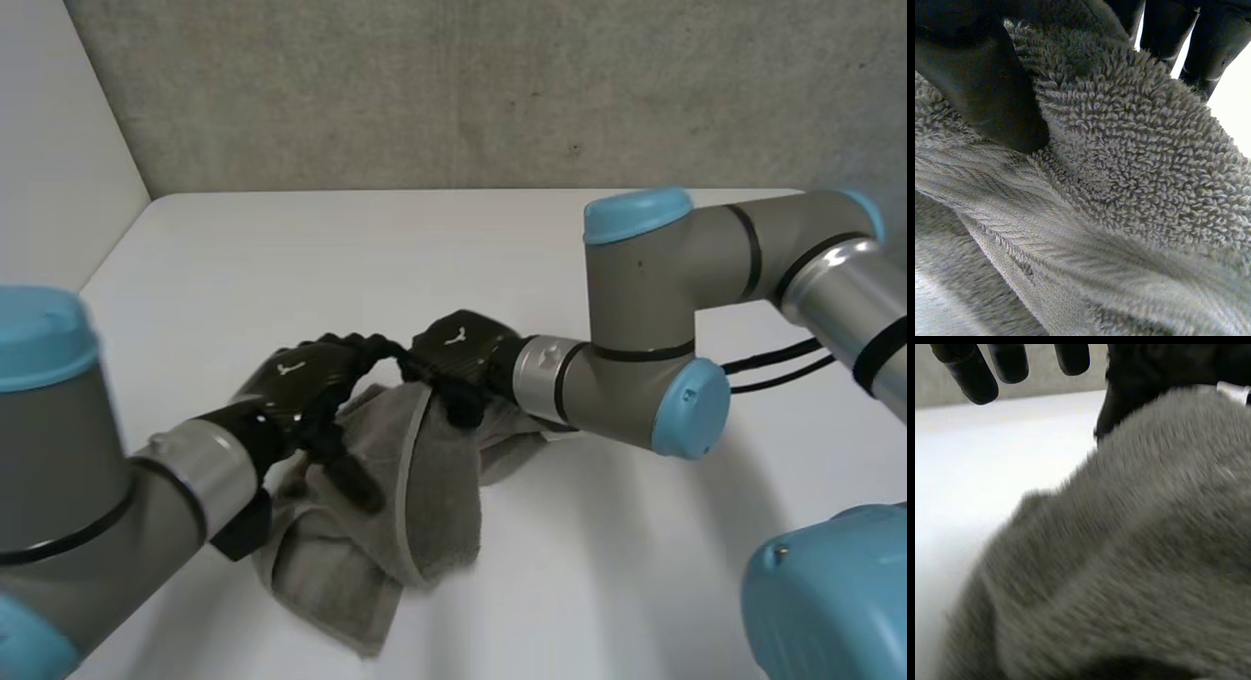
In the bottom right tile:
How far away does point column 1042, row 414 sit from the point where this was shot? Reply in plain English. Along the camera's viewing axis, point column 1042, row 414 is 65.4 cm out.
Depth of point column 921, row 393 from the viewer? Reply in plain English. Point column 921, row 393 lies at roughly 67.0 cm from the camera.
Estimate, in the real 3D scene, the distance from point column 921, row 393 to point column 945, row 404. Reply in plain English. The distance of point column 921, row 393 from point column 945, row 404 is about 4.0 cm.
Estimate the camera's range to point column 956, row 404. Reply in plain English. Point column 956, row 404 lies at roughly 69.8 cm from the camera.
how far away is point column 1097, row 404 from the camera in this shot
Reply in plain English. In this image, the depth of point column 1097, row 404 is roughly 71.8 cm.
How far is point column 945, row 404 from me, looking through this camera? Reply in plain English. From the viewpoint of this photo, point column 945, row 404 is 69.0 cm away.
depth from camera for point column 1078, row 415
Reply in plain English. From where the picture was taken, point column 1078, row 415 is about 65.5 cm away.
